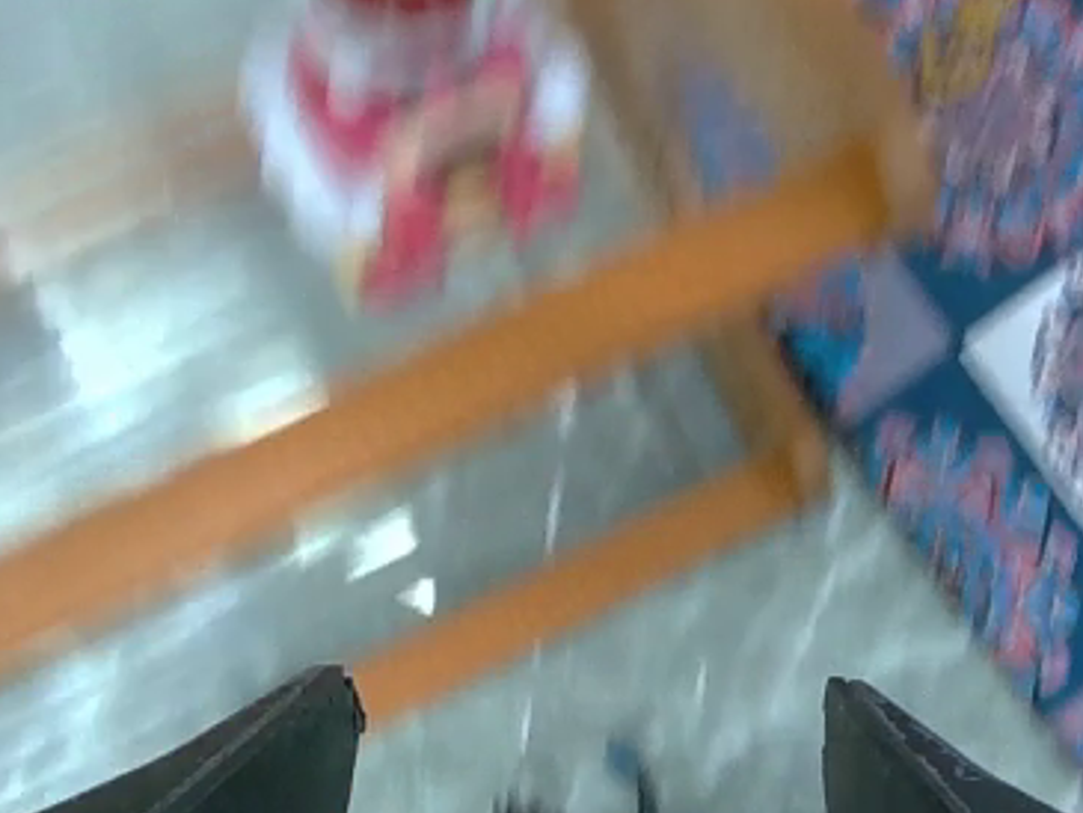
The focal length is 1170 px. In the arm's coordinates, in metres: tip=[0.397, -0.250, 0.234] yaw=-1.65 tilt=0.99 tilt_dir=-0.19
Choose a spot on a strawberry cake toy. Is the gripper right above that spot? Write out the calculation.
Strawberry cake toy: pixel (416, 108)
Going straight down, the gripper lands at: (502, 686)
Gap right in the image ~ -0.024 m
Gap up in the image ~ 0.086 m
Image right, in the arm's axes = (cos(yaw), sin(yaw)) = (cos(-1.65), sin(-1.65)) = (-0.079, -0.997)
Image up, in the arm's axes = (-sin(yaw), cos(yaw)) = (0.997, -0.079)
Move = gap right * image right + gap up * image up = -0.024 * (-0.079, -0.997) + 0.086 * (0.997, -0.079) = (0.088, 0.017) m
Goal = tip + move = (0.397, -0.250) + (0.088, 0.017) = (0.485, -0.233) m
Distance to move = sqrt(0.088**2 + 0.017**2) = 0.090 m
Lined up (within 0.02 m)? 0.090 >= 0.02, so no
